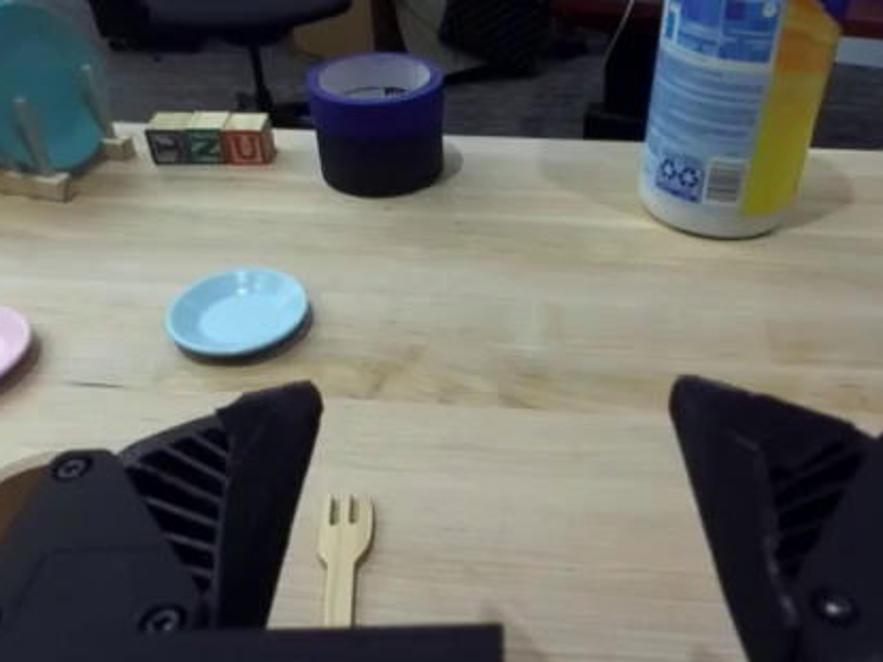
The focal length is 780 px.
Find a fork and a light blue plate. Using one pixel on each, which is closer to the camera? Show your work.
Fork: at (345, 516), depth ≈ 34.4 cm
Light blue plate: at (241, 307), depth ≈ 45.8 cm
Compare the depths: 34.4 < 45.8
Closer: fork
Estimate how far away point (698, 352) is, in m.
0.437
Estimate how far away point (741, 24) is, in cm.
44.1
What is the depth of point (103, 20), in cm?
310.2
